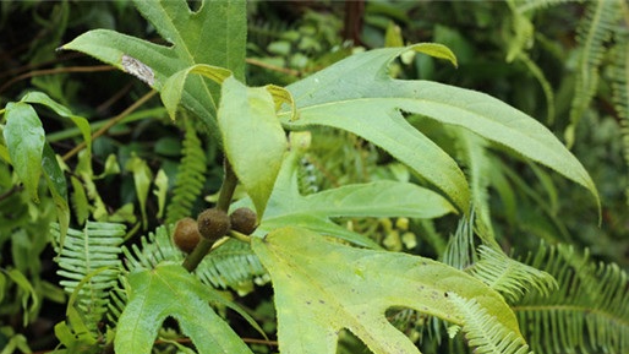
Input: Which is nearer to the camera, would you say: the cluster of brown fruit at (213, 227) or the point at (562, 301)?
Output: cluster of brown fruit at (213, 227)
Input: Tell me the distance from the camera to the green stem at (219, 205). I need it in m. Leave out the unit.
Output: 0.570
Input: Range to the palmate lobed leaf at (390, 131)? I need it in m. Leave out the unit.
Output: 0.559
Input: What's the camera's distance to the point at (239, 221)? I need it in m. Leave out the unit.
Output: 0.574
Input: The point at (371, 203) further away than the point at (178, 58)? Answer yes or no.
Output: yes
